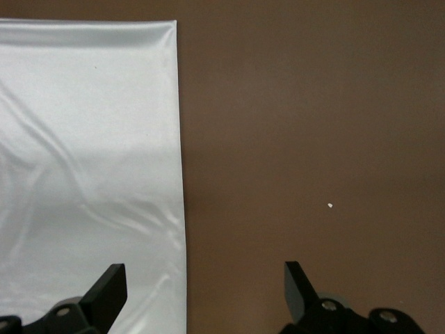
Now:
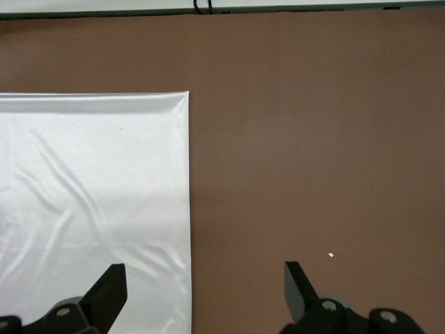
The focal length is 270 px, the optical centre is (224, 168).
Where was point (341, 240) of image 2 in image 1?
[342, 190]
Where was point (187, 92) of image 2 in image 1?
[174, 21]
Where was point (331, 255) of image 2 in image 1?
[330, 205]
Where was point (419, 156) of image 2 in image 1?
[429, 101]
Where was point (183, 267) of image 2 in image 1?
[177, 222]
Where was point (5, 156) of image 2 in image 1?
out of view
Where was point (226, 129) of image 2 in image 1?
[221, 69]
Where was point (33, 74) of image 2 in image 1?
out of view
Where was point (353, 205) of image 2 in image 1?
[356, 154]
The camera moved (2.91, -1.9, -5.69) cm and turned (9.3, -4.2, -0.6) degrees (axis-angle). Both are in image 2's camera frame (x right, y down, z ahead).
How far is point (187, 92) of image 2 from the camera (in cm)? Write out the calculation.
Same point in image 1: (174, 21)
Lens distortion: small
With the camera's turn undone = (174, 21) rotated by (-9.3, 4.2, 0.6) degrees = (198, 74)
Disparity in y = 74 - 92 = -18 px
Pixels from centre = 74 - 168 = -94 px
Depth = (focal length × move down - pixels from centre × move ahead) / disparity = (270 × (-1.9) - (-94) × (-5.69)) / (-18) = (-513 - 534.86) / (-18) = -1047.86 / (-18) = 58.2 cm
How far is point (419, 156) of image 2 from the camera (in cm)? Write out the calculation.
Same point in image 1: (429, 101)
Lens distortion: small
With the camera's turn undone = (429, 101) rotated by (-9.3, 4.2, 0.6) degrees = (456, 146)
Disparity in x = 456 - 419 = 37 px
Pixels from centre = 456 - 224 = 232 px
Depth = (focal length × move right - pixels from centre × move ahead) / disparity = (270 × 2.91 - 232 × (-5.69)) / 37 = (785.7 - (-1320.08)) / 37 = 2105.78 / 37 = 56.9 cm
